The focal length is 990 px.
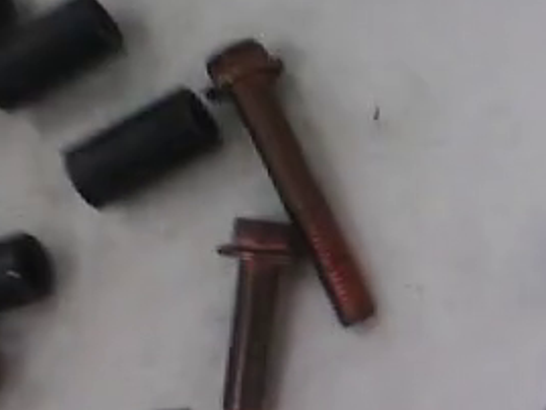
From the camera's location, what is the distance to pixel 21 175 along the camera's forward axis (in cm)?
38.1

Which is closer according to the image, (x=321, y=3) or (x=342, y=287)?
(x=342, y=287)

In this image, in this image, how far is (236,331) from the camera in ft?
1.037

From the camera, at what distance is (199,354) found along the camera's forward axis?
0.328 m

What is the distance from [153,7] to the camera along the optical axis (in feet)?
1.270

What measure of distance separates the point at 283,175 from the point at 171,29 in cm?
9.3

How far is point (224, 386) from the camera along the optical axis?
1.045 feet

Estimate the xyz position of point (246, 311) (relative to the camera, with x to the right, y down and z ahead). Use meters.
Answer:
(-0.008, 0.033, 0.315)

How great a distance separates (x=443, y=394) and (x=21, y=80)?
18.7 cm

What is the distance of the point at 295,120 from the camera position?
0.347 metres

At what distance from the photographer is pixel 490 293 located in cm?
30.1

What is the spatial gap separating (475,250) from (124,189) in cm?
12.1

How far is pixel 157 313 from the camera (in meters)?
0.339

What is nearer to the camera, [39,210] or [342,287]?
[342,287]

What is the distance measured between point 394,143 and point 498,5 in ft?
0.200

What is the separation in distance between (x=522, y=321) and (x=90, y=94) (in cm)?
18.6

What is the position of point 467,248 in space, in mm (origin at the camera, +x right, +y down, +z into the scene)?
(61, 14, 308)

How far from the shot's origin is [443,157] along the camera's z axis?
0.323 m

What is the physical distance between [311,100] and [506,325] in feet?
0.349

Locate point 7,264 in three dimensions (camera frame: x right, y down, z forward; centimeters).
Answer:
(-8.8, 2.0, 34.3)
